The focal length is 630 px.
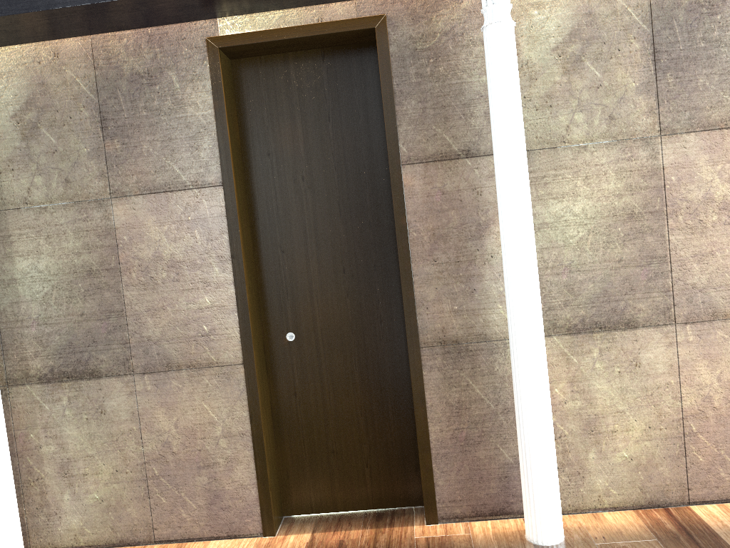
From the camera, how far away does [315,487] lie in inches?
150

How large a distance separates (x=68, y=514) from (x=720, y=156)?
4.14 m

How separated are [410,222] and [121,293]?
168 cm

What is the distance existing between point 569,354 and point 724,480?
1.08m

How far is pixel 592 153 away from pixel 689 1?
0.91 meters

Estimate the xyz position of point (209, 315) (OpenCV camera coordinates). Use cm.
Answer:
(-88, 23, 355)

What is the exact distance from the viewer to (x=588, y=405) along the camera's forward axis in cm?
345

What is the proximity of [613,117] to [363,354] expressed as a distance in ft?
6.24

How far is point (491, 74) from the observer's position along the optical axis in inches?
122

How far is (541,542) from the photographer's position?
10.5 ft

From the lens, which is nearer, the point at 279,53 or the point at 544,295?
the point at 544,295

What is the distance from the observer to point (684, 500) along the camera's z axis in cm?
344

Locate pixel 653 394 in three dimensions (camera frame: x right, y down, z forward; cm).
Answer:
(156, 65, 342)

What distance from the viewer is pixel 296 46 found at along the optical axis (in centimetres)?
357

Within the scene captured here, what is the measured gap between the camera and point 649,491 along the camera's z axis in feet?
11.3

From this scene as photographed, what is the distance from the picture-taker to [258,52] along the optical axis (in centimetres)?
360

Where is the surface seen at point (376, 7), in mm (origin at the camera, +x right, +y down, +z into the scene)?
(59, -1425, 3384)

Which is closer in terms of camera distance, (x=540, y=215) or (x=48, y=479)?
(x=540, y=215)

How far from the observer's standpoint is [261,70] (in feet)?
12.1

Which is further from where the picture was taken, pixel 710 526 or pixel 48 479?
pixel 48 479

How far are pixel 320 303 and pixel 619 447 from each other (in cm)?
185
